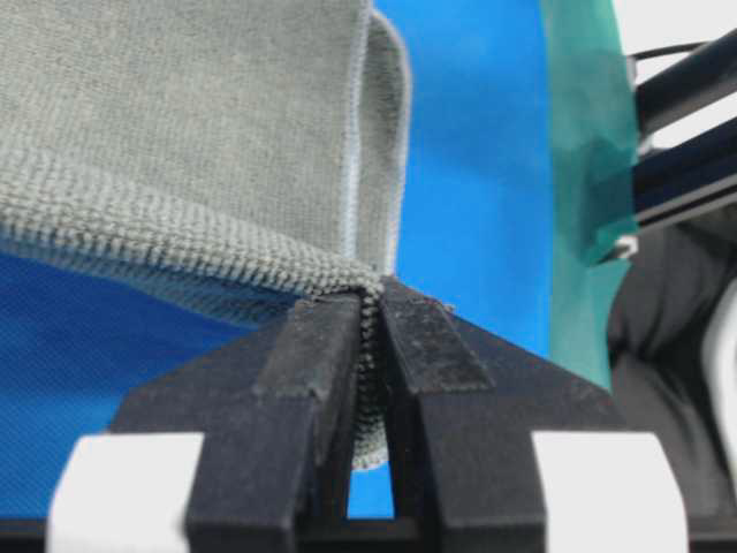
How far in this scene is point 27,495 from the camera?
0.18 meters

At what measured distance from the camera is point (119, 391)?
0.20 m

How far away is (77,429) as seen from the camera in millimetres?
192

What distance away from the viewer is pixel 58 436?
0.621 ft

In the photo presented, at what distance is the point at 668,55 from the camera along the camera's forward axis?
1.265ft

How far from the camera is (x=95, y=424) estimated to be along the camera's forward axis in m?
0.19

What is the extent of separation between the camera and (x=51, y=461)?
0.614ft

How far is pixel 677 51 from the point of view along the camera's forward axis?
387mm
